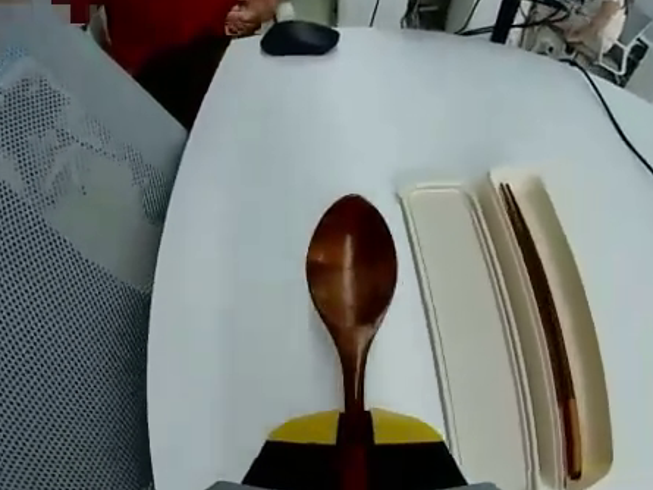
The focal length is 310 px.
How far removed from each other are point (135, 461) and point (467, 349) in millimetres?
248

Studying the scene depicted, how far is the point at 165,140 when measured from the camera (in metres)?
0.255

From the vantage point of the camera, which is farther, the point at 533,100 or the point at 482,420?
the point at 533,100

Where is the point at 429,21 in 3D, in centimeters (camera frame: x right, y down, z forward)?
(74.5, -176.3, 185.1)

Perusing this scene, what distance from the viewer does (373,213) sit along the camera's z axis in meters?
0.141

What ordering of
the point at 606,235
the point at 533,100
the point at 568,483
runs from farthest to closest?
the point at 533,100 > the point at 606,235 > the point at 568,483

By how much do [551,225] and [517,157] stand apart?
3.45 inches

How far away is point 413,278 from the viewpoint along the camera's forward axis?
19.2 cm

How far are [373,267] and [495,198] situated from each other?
5.01 inches

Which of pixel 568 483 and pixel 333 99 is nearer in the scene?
pixel 568 483

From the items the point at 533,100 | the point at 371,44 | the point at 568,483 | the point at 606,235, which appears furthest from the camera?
the point at 371,44

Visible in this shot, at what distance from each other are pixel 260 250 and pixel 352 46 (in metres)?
0.306

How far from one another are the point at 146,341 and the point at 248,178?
152 millimetres

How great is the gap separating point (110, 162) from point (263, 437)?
0.756 ft

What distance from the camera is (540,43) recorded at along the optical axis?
1434 millimetres

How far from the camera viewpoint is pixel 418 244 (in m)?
0.202

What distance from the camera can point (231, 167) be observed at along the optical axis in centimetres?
24.6

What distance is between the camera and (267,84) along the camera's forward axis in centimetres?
30.6

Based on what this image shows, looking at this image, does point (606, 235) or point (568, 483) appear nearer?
point (568, 483)

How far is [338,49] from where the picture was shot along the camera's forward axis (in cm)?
34.1

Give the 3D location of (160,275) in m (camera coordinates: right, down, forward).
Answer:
(-0.121, 0.019, 0.203)

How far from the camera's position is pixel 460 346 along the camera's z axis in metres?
0.168

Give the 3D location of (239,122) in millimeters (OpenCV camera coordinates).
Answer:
(-84, -119, 275)
